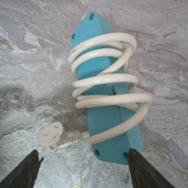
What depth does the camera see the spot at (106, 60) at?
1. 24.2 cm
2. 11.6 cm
2
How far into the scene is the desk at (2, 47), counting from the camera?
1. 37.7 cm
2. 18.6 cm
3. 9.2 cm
2
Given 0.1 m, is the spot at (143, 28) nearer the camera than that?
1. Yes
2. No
2
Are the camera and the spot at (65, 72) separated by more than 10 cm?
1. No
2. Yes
2
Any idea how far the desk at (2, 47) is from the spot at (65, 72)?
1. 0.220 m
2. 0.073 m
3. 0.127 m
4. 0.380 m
3
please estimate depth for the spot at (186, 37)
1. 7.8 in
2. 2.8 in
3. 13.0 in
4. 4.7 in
1
